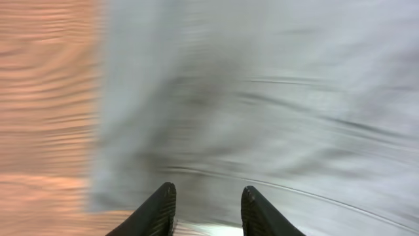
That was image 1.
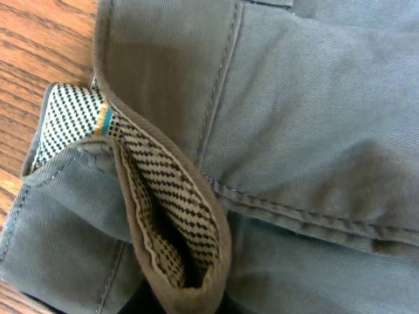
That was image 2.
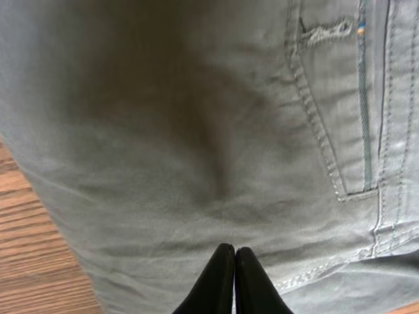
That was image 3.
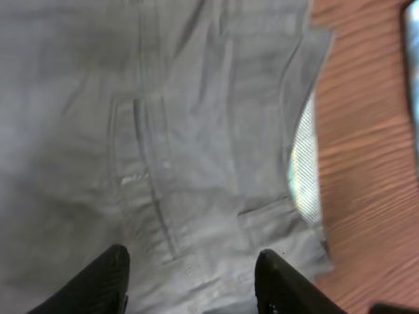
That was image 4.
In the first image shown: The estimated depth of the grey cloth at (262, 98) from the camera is 188 millimetres.
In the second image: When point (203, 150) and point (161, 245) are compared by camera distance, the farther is point (203, 150).
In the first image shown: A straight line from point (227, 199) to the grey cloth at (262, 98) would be 96 millimetres long.
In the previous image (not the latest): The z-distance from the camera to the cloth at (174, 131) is 129 millimetres.
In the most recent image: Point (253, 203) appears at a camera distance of 263 millimetres.
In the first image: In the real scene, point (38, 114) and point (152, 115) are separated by 105 millimetres, point to point.
